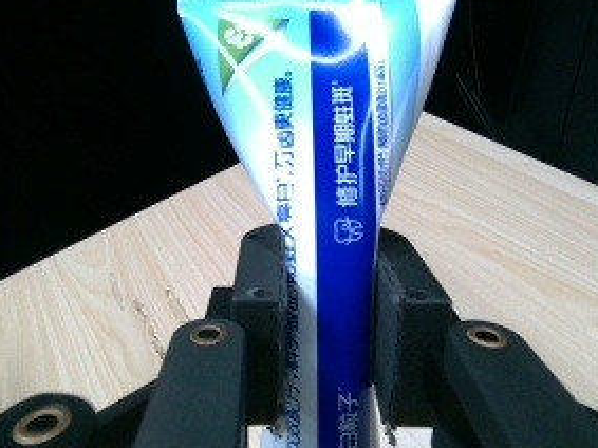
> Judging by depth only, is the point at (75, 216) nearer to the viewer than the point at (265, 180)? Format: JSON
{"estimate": false}
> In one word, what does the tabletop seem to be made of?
Wood
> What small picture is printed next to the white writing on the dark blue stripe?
A white tooth outline
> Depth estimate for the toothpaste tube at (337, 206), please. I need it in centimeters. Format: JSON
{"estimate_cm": 8.3}
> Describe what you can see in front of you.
Your black gripper jaws are on either side of an upright tube with blue, white and light green colouring and Chinese writing. Behind it is a pale tabletop, and the background beyond that is very dark.
